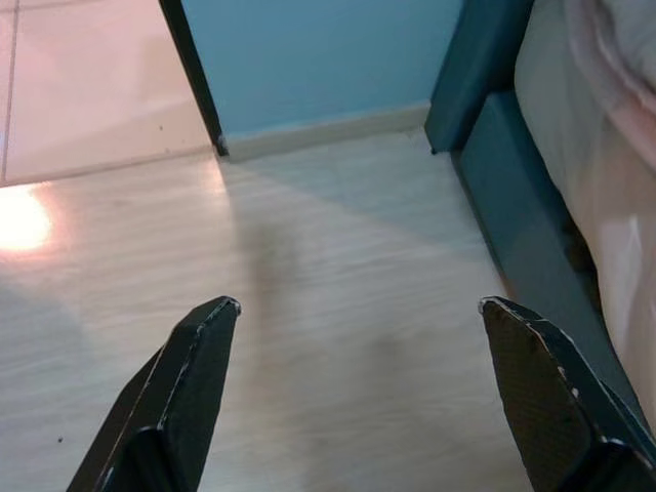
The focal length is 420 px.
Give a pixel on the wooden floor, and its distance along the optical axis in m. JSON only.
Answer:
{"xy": [308, 306], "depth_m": 0.769}

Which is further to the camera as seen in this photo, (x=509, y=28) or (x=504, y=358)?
(x=509, y=28)

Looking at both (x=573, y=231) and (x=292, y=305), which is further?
(x=292, y=305)

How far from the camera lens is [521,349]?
0.088 meters

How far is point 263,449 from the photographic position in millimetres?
647

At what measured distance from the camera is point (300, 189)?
34.15 inches

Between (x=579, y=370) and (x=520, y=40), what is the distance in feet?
2.261

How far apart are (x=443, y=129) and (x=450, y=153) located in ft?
0.244

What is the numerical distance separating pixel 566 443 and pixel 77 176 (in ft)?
3.332

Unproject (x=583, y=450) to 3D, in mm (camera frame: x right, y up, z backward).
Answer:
(41, -33, -66)

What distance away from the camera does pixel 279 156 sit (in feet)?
2.906

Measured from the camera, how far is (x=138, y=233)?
0.827m

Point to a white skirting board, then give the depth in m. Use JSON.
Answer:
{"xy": [328, 129], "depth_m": 0.834}

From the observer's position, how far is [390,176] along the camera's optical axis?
34.51 inches

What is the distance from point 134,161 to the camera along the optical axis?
2.968 ft

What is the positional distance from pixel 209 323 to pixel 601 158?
532 millimetres

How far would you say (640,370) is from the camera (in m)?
0.470

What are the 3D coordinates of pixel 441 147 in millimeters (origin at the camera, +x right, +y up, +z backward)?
(235, 208, -879)

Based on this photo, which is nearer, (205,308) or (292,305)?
(205,308)
